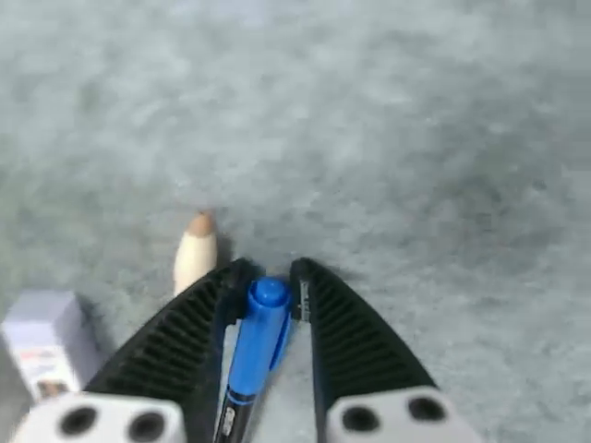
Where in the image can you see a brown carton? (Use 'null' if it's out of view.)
null
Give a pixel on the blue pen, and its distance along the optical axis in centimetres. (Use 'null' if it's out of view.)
column 254, row 346, 12.0 cm
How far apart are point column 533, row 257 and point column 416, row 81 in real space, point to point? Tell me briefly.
Roughly 6.0 cm in a straight line.
